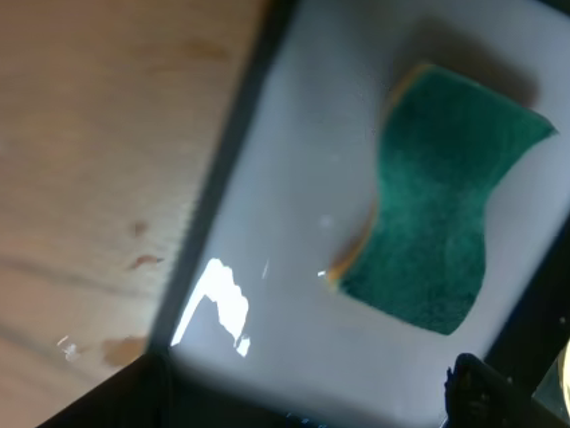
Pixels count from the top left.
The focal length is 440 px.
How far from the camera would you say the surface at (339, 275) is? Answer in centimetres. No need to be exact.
21 cm.

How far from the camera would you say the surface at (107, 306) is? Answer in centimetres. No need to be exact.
25 cm.

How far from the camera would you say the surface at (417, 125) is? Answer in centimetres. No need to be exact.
19 cm.

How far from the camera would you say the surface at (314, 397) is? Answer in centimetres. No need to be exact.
26 cm.

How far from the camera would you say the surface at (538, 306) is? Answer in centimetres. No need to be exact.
23 cm.

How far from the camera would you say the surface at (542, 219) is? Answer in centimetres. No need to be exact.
22 cm.

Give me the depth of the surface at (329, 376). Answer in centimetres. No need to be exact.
25 cm.

